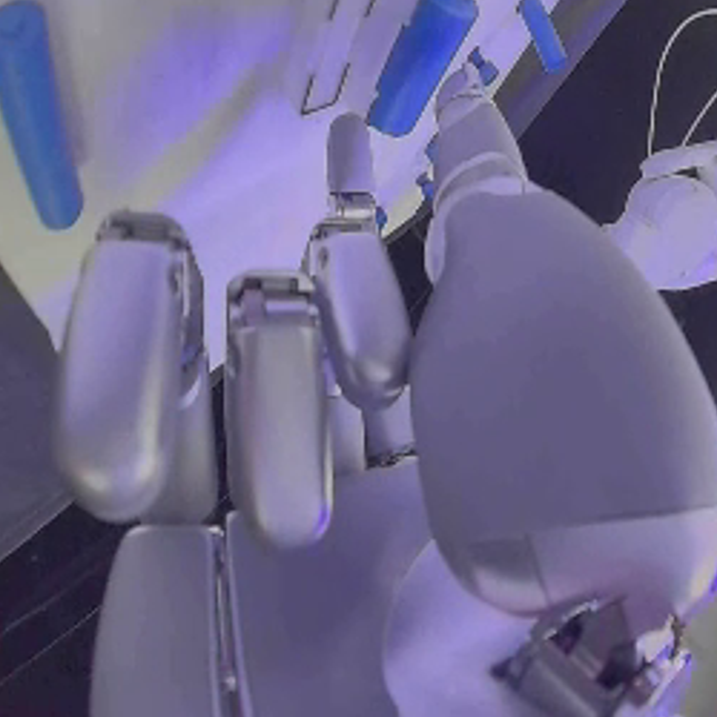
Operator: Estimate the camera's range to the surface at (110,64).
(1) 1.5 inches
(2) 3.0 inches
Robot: (2)
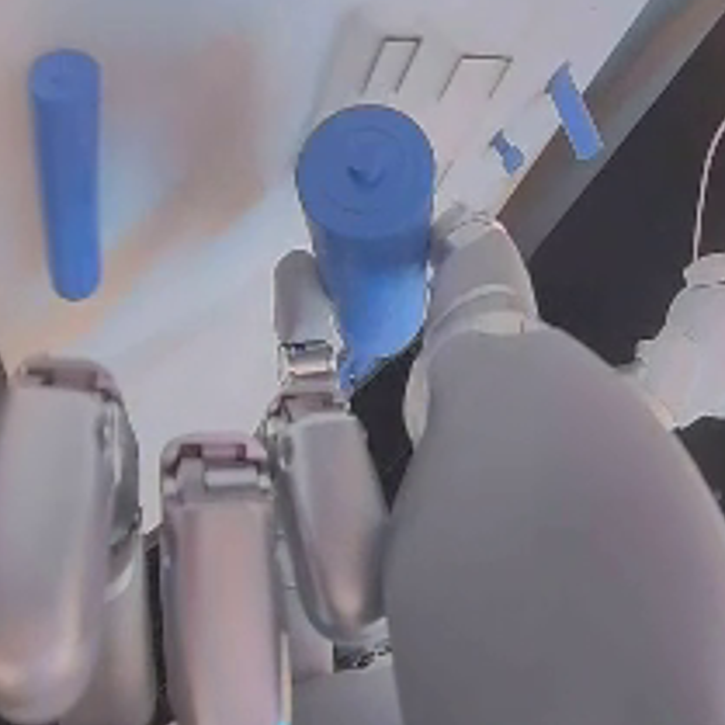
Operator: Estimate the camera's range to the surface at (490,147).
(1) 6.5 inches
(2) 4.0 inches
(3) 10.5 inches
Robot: (3)
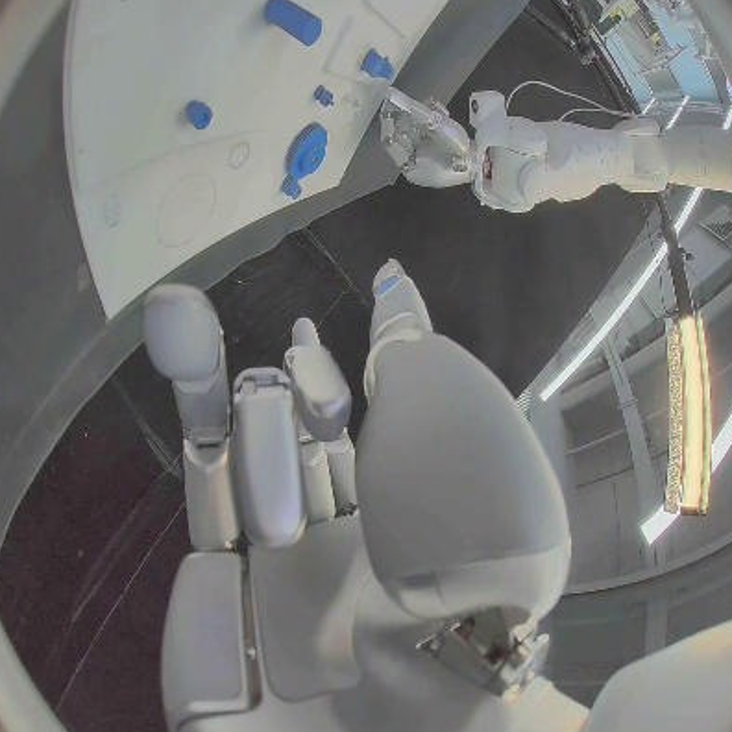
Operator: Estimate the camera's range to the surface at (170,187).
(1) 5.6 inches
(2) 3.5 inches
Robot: (1)
